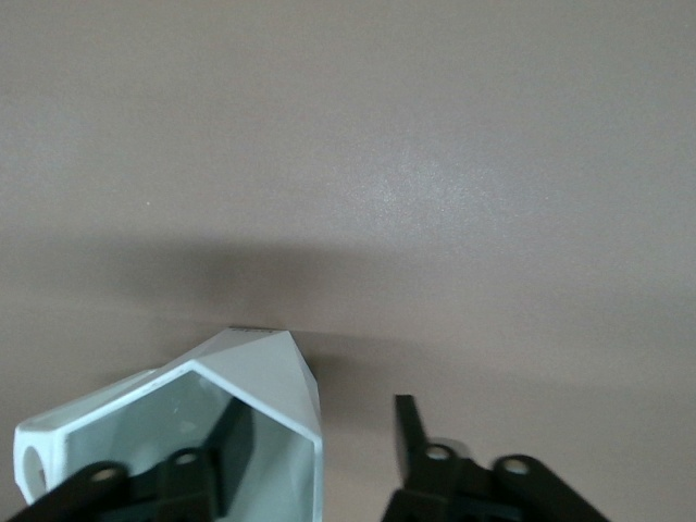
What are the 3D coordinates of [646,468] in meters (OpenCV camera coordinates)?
(0.163, 0.113, 0.229)

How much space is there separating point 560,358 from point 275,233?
164 mm

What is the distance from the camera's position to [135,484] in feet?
0.36

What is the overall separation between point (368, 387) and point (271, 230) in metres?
0.10

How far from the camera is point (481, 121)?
0.693 ft

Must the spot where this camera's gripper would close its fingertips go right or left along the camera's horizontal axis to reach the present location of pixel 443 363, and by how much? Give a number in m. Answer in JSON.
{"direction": "right", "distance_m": 0.059}

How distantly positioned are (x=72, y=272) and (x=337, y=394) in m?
0.15

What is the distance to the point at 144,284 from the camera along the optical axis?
0.21m

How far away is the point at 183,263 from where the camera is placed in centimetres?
21.3

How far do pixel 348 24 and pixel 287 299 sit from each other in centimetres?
14.0

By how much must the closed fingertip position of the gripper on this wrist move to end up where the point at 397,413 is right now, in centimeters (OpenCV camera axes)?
(2.7, -0.8, -2.1)

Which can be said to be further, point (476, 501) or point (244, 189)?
point (244, 189)

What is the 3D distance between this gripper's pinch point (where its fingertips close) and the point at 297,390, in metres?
0.01

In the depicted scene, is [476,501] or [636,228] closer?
[476,501]

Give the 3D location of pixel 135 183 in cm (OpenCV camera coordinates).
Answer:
(-10.7, -4.0, 20.9)

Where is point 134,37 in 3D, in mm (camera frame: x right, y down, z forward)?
(-105, -110, 203)

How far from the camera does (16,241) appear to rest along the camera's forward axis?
0.21m

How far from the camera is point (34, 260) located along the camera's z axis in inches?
8.28

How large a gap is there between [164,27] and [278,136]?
0.08 meters

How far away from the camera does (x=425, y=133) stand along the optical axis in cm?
21.1

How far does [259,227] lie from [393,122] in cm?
8.5

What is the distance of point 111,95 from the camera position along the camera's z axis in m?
0.20

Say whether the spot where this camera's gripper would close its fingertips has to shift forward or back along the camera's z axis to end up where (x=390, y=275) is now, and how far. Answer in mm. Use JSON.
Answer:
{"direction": "forward", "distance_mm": 53}

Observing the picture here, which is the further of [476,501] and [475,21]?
[475,21]

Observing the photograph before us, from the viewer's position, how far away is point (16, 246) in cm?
21.0
